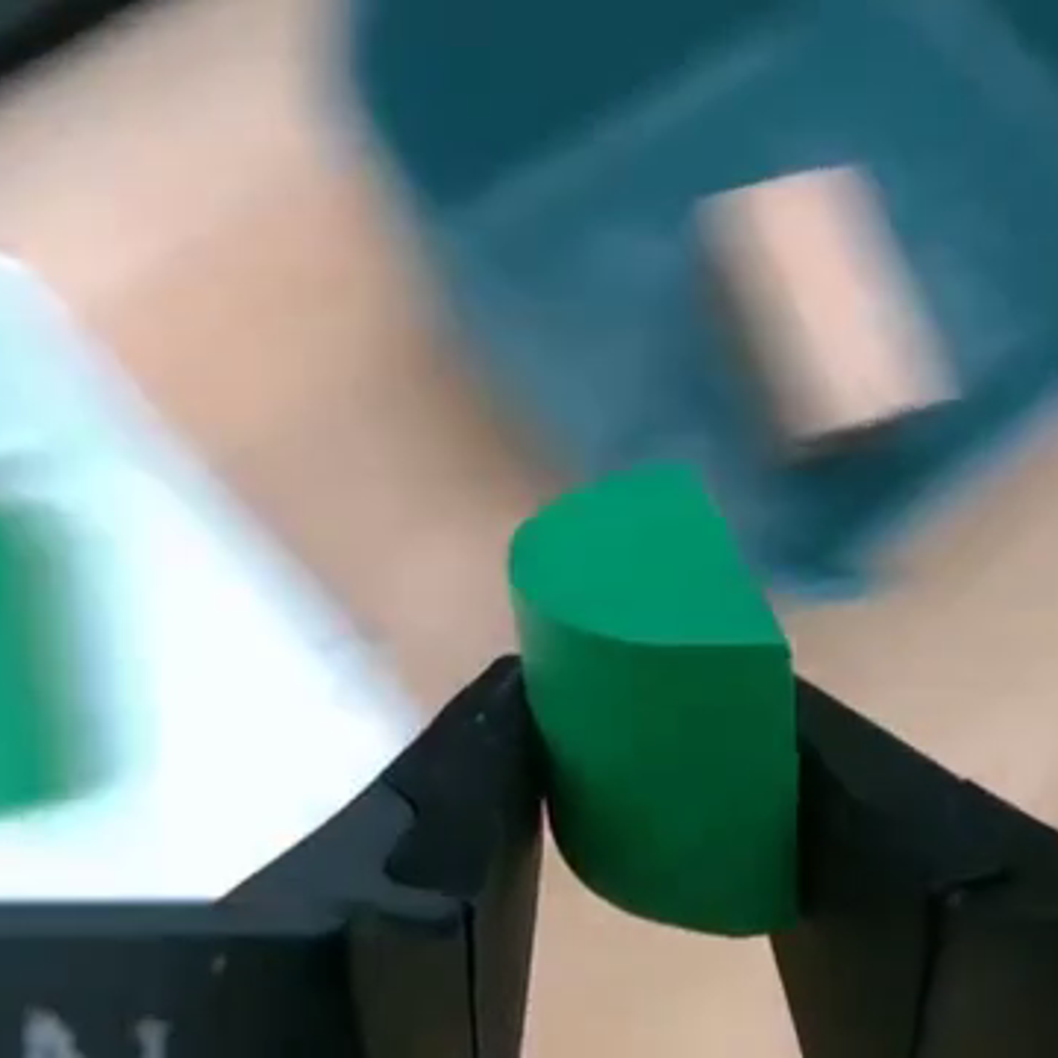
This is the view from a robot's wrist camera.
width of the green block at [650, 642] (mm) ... 23
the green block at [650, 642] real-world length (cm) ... 4.7
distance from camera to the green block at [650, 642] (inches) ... 3.1
